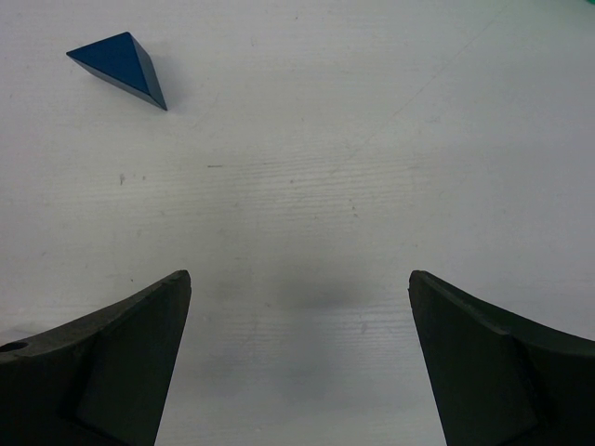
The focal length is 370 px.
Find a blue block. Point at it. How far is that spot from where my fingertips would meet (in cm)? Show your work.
Where the fingertips would meet: at (301, 272), depth ≈ 14.9 cm
Blue block: at (116, 59), depth ≈ 21.3 cm
Ahead = object depth - fingertip depth = 21.3 - 14.9 = 6.4 cm
Right of the fingertips ≈ -11.0 cm
Down from the fingertips ≈ -11.7 cm
Distance = √(ahead² + right² + down²) = √(6.4² + (-11.0)² + (-11.7)²) = 17.3 cm
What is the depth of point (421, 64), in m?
0.239
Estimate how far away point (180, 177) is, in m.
0.239
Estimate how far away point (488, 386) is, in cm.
8.8
